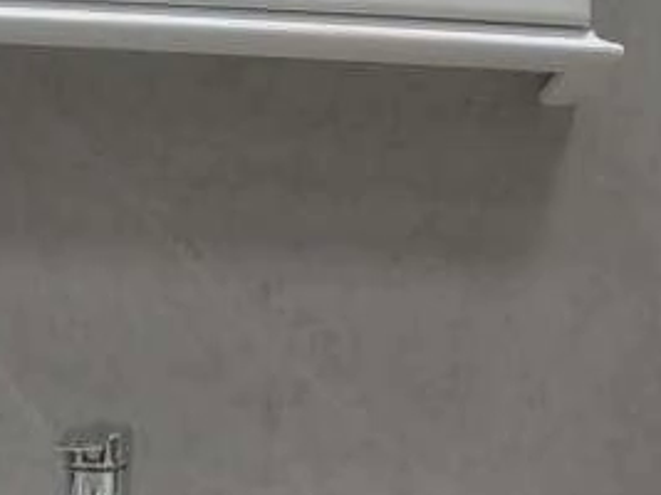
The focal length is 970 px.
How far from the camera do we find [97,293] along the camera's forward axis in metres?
0.701

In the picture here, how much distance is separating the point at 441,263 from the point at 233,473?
8.39 inches

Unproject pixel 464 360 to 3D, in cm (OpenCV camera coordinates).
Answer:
(9.7, 8.2, 69.0)

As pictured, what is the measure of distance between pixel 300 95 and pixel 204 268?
14.3 centimetres

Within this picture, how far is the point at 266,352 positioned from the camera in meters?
0.694

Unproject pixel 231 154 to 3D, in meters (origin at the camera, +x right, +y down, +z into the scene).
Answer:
(-0.070, -0.066, 0.706)

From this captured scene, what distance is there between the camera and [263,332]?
695 millimetres

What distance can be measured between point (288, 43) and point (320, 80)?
0.106 m

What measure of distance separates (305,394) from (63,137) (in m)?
0.254

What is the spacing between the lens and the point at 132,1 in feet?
1.987

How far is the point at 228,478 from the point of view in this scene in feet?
2.258

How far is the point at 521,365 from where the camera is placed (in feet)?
2.258

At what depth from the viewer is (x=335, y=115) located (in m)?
0.706

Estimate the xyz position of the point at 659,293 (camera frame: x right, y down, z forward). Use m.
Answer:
(0.241, 0.034, 0.689)

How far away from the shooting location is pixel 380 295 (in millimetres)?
695

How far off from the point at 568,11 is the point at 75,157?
357 millimetres

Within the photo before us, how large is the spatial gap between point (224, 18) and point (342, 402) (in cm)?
27.5

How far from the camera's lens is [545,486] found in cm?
68.1
